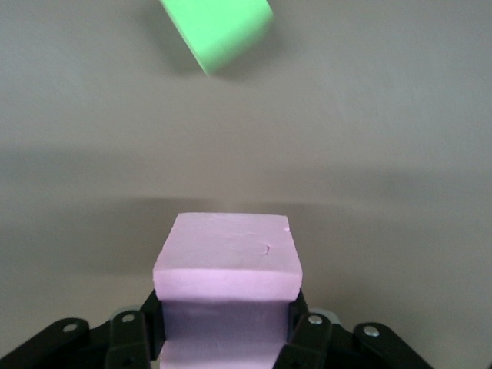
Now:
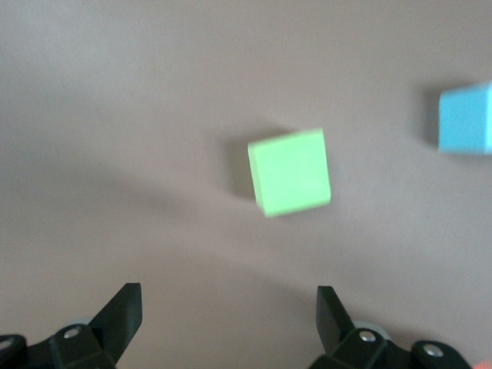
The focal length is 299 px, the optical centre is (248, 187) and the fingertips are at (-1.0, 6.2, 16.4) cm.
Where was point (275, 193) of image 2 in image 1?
[196, 22]
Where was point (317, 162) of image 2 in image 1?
out of view
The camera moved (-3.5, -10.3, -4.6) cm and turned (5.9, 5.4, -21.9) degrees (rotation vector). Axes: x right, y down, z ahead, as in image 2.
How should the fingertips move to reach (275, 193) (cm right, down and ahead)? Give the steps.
Same point in image 1: (196, 22)
Lens distortion: small
Without the rotation = (196, 22) rotated by (-5.9, -5.4, 21.9) degrees = (228, 46)
Disparity in y = 46 − 193 = -147 px
Pixels from centre = 46 − 187 = -141 px
Depth = (focal length × move down − pixels from centre × move ahead) ÷ disparity = (299 × (-10.3) − (-141) × (-4.6)) ÷ (-147) = (-3079.7 − 648.6) ÷ (-147) = -3728.3 ÷ (-147) = 25.4 cm
Right of the camera = (x − centre x) × depth ÷ focal length = (275 − 248) × 25.4 ÷ 299 = 2.3 cm
Down from the camera = (y − centre y) × depth ÷ focal length = (193 − 187) × 25.4 ÷ 299 = 0.5 cm
From the fingertips = (right, down, depth) − fingertips = (2.3, 0.5, 25.4) − (-1.0, 6.2, 16.4) = (3.3, -5.7, 9.0) cm
Between the fingers? no
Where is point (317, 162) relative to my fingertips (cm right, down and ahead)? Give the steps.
Same point in image 1: out of view, so can't triangulate
Depth by eye ≈ 24.8 cm
Right of the camera = (x − centre x) × depth ÷ focal length = (317 − 248) × 24.8 ÷ 299 = 5.7 cm
Down from the camera = (y − centre y) × depth ÷ focal length = (162 − 187) × 24.8 ÷ 299 = -2.1 cm
From the fingertips = (right, down, depth) − fingertips = (5.7, -2.1, 24.8) − (-1.0, 6.2, 16.4) = (6.7, -8.3, 8.4) cm
Between the fingers? no
